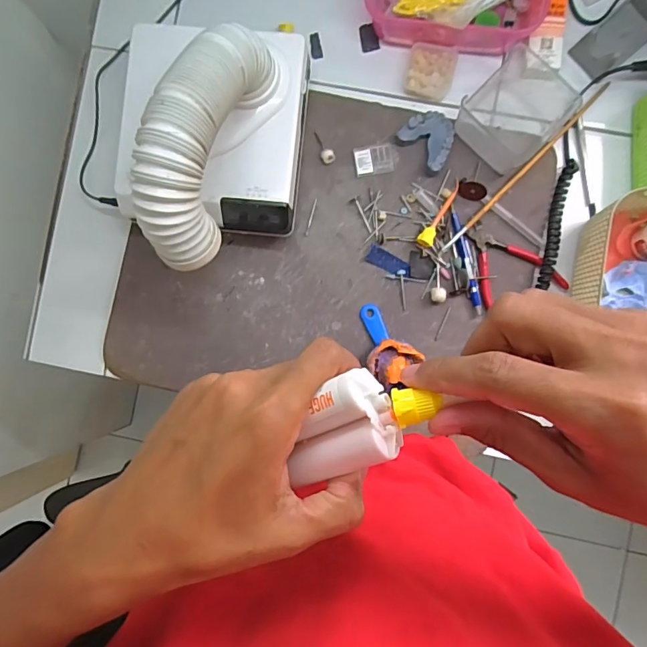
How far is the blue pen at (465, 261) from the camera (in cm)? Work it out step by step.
Opposite edges: (451, 208), (481, 312)
Actual span across the line of sight ≈ 12.6 cm
Span in pixels = sqrt((481 - 451)^2 + (312 - 208)^2) = 108 px
Focal length ≈ 460 px
Distance from the camera = focal length * actual span / span in pixels = 460 * 12.6 / 108 = 53.7 cm
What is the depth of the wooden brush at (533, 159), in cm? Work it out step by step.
Opposite edges: (608, 84), (438, 256)
Actual span across the line of sight ≈ 27.8 cm
Span in pixels = sqrt((608 - 438)^2 + (256 - 84)^2) = 242 px
Distance from the camera = focal length * actual span / span in pixels = 460 * 27.8 / 242 = 52.8 cm
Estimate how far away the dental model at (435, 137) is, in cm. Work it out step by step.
Opposite edges: (403, 125), (444, 166)
Actual span across the line of sight ≈ 6.7 cm
Span in pixels = sqrt((444 - 403)^2 + (166 - 125)^2) = 58 px
Distance from the camera = focal length * actual span / span in pixels = 460 * 6.7 / 58 = 53.1 cm
